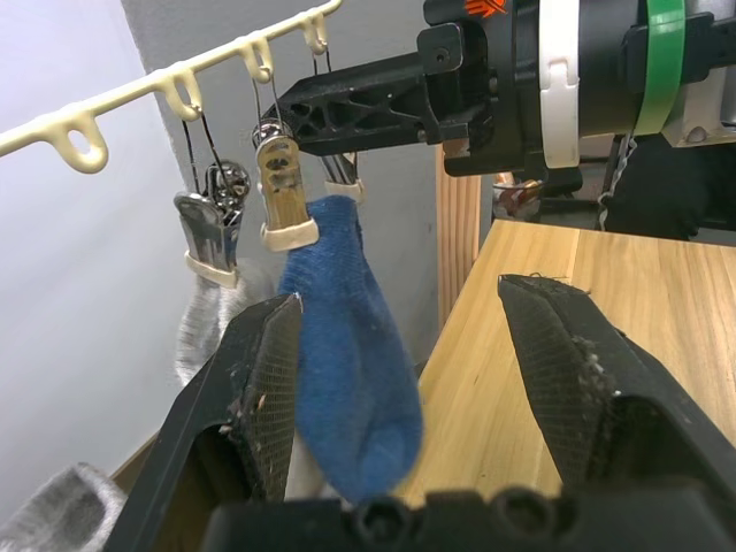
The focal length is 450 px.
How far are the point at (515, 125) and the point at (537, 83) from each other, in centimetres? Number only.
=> 1.6
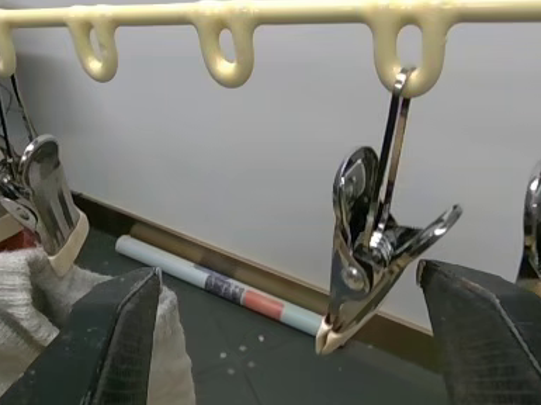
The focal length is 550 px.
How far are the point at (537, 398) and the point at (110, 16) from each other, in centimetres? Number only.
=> 12.7
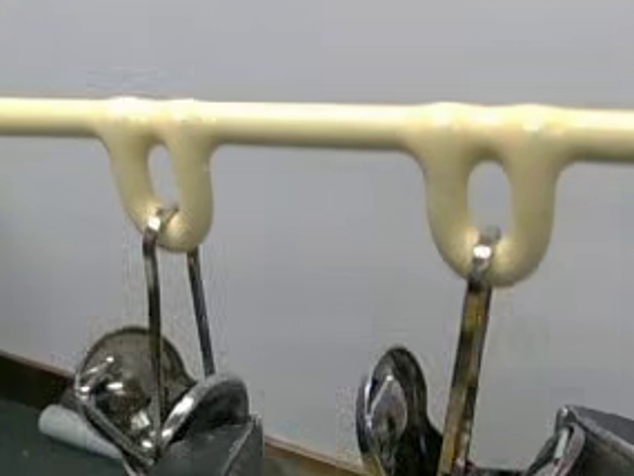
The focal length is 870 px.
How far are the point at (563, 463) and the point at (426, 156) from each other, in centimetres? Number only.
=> 4.1
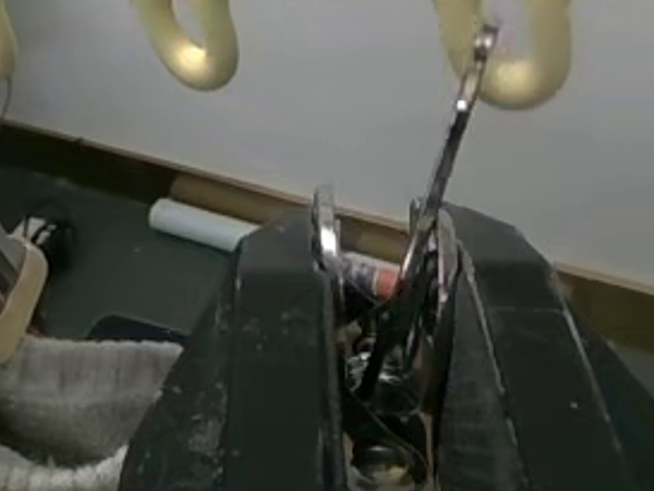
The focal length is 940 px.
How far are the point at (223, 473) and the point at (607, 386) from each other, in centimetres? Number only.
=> 2.9
